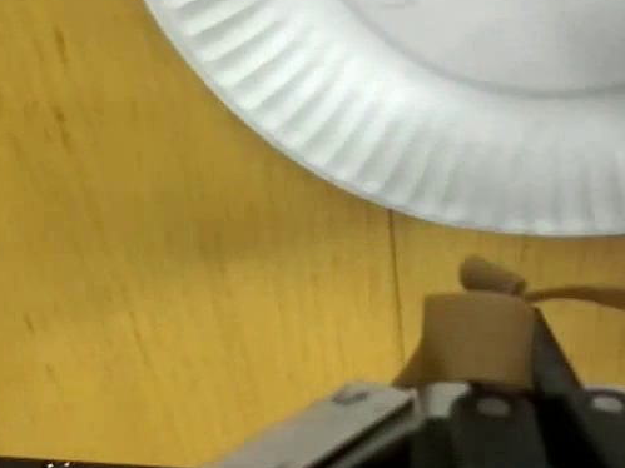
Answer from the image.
Q: Estimate depth: the round white paper plate at (532, 165).
a) 6.6 in b) 4.0 in c) 2.4 in d) 10.7 in
A: d
Q: Estimate depth: pixel (583, 169).
a) 44.7 in b) 21.8 in c) 10.6 in
A: c
Q: Estimate depth: pixel (45, 50).
a) 11.3 in b) 30.4 in c) 49.8 in d) 18.5 in
A: a
Q: Estimate depth: pixel (466, 89).
a) 10.5 in b) 5.6 in
A: a
Q: Estimate depth: pixel (500, 203).
a) 11.0 in b) 6.9 in c) 28.4 in d) 17.7 in
A: a
Q: Estimate depth: pixel (293, 172).
a) 12.0 in b) 6.9 in
A: a
Q: Distance from the round white paper plate at (532, 165) to pixel (531, 182)?
A: 0.2 in
